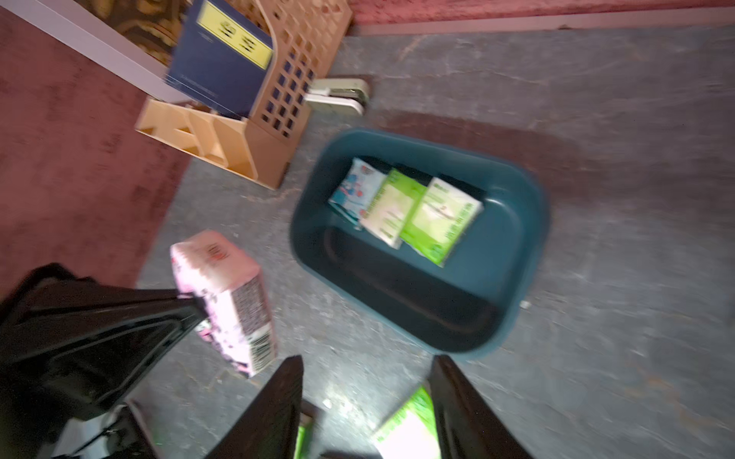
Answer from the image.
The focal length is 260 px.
Looking through the camera, the blue book is about 369 mm away.
The green packet at [448, 209] is roughly 52 mm across.
The dark teal storage box sits 266 mm from the camera.
The real-world distance between the blue book at [223, 51] and the dark teal storage box at [453, 306] is approximately 438 mm.
From the lens, the green packet at [448, 209] is about 264 mm away.
